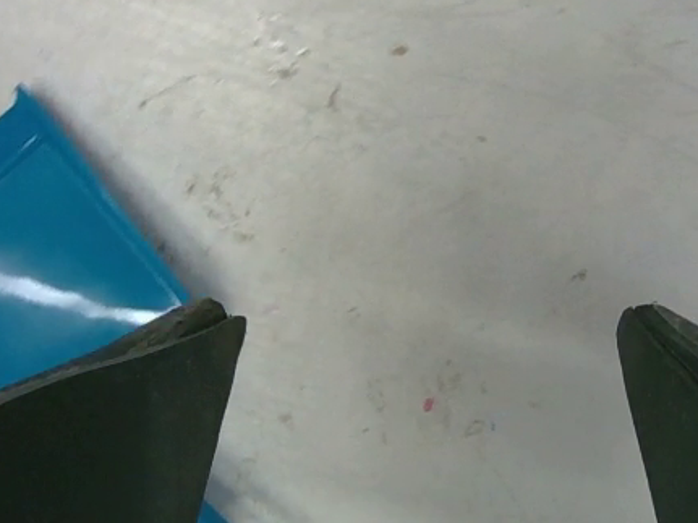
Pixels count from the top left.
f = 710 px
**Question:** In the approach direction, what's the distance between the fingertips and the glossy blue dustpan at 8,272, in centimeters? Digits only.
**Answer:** 6.3

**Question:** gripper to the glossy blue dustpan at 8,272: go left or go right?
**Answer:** left

